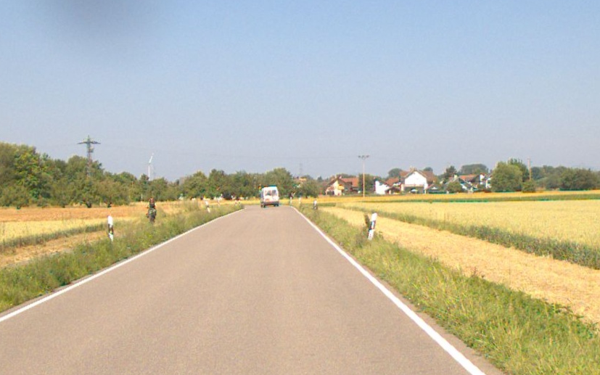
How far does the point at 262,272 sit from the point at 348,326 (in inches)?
375

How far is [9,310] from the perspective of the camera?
17.3 meters

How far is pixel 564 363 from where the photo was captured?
939 centimetres

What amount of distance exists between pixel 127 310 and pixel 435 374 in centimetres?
693

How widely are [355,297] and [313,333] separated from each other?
4.67 meters

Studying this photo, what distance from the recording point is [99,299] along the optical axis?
1848 centimetres

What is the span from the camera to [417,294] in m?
17.4

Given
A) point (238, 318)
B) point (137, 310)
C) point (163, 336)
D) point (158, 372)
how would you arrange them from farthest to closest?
point (137, 310)
point (238, 318)
point (163, 336)
point (158, 372)

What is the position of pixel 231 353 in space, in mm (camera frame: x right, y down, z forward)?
(-665, 1541, 11409)

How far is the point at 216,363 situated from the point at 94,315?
524cm

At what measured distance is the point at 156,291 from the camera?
19453 millimetres

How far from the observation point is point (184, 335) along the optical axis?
1283cm

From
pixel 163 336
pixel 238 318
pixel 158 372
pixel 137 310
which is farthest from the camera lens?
pixel 137 310

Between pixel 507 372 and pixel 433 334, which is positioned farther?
pixel 433 334

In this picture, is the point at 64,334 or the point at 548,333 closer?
the point at 548,333

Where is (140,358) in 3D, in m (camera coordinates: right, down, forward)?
(-1.53, 1.56, 11.24)

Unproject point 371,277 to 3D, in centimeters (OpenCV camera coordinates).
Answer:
(134, 161, 2199)

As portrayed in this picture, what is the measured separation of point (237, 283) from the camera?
66.4 ft

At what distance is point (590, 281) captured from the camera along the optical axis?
82.1 feet

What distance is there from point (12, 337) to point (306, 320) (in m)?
3.52

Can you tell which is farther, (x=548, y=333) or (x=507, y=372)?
(x=548, y=333)

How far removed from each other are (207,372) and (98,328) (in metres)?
4.37

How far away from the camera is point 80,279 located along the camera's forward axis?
2354 cm
